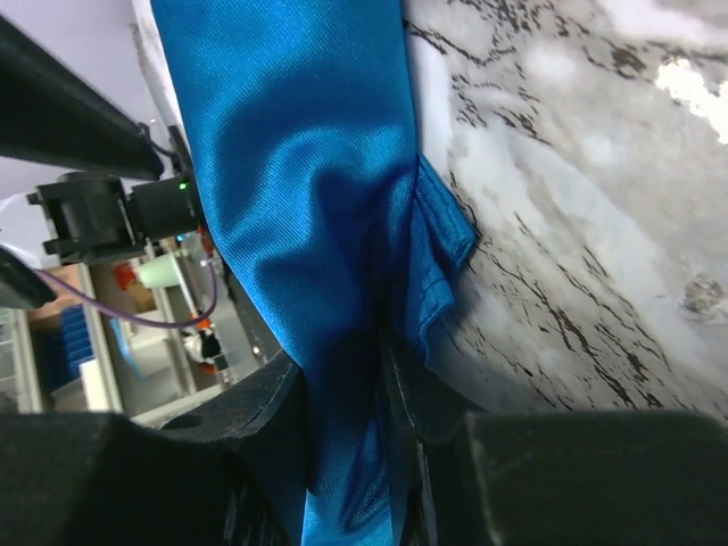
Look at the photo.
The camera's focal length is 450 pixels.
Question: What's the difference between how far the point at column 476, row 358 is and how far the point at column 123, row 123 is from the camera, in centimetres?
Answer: 2.1 cm

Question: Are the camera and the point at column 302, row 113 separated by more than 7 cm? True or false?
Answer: true

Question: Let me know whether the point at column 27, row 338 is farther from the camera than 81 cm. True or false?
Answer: true

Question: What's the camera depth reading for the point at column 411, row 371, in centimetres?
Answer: 10.0 cm

